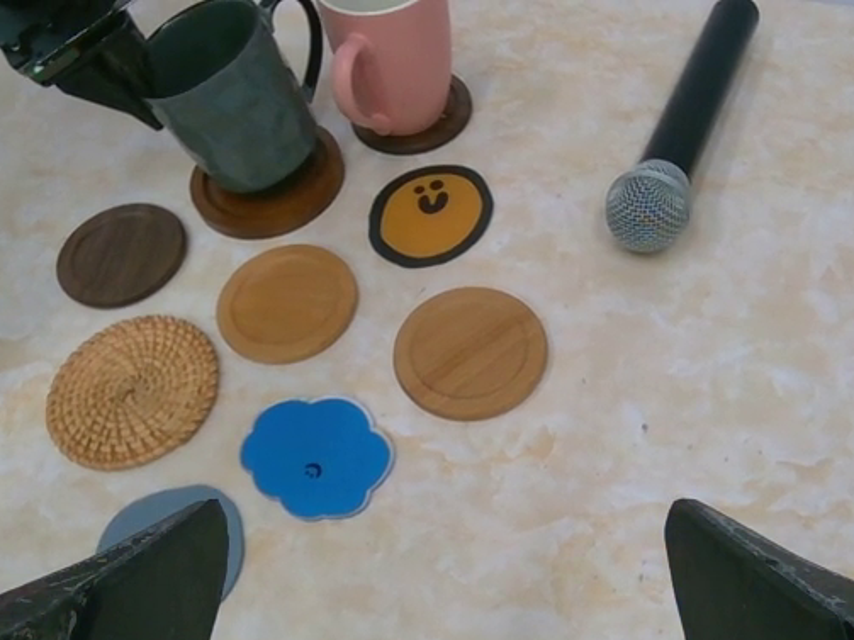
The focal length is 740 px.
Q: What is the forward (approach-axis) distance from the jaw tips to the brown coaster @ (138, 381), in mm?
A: Approx. 223 millimetres.
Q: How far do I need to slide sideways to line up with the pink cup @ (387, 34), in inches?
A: From here, 1.7 inches left.
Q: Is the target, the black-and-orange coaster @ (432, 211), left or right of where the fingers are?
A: Left for the black-and-orange coaster @ (432, 211).
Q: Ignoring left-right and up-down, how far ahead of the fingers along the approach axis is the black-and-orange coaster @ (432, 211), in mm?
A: 341 millimetres in the pointing direction.
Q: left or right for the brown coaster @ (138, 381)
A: Left!
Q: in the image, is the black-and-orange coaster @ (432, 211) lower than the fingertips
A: No.
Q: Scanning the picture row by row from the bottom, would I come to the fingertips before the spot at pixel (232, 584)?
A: No.
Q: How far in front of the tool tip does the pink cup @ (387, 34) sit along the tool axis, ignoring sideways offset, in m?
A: Roughly 0.378 metres.
